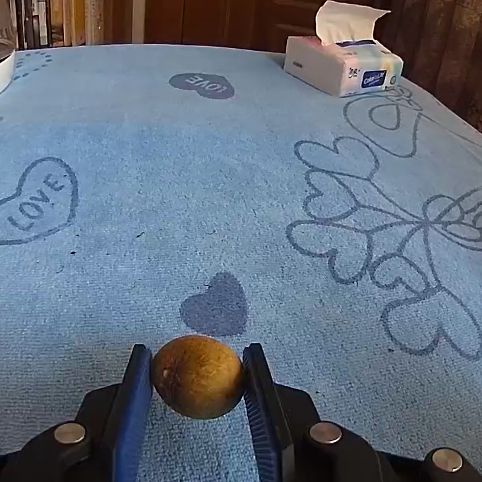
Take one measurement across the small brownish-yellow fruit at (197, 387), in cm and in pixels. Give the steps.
Physical size ≈ 2.4 cm
Endpoints: (197, 335), (197, 419)
Size in the image = 419 − 335 = 84 px
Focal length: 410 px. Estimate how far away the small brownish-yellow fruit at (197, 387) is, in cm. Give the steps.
Depth = focal length × physical size ÷ size in the image = 410 × 2.4 ÷ 84 = 11.7 cm
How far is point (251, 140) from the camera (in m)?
0.296
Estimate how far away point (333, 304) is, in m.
0.184
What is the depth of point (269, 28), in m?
1.180
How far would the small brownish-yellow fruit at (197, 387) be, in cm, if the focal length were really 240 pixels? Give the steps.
Depth = focal length × physical size ÷ size in the image = 240 × 2.4 ÷ 84 = 6.9 cm
